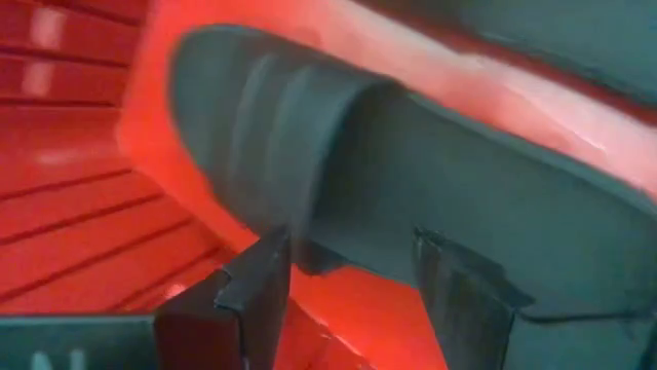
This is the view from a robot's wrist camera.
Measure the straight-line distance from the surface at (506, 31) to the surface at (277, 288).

Best guess: 6.3 inches.

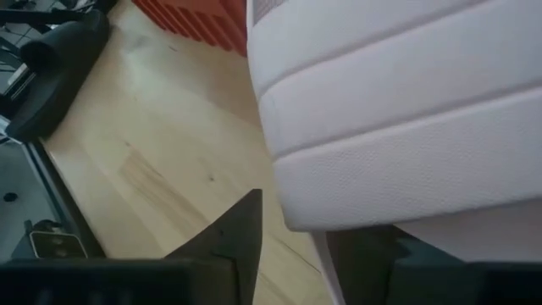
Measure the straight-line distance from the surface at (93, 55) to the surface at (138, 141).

Best guess: 10.2 inches.

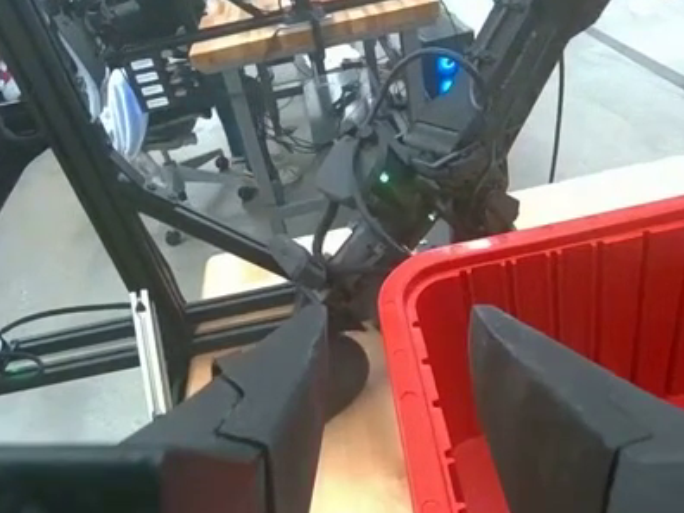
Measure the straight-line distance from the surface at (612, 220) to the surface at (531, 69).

Best guess: 6.3 inches.

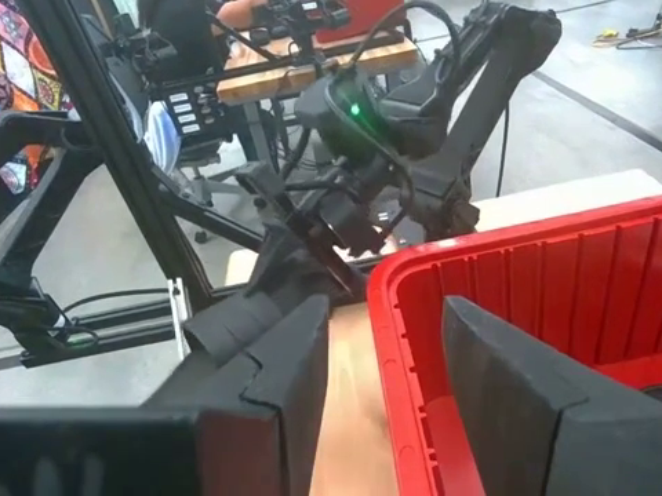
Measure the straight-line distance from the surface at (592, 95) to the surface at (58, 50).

Best guess: 143.1 inches.

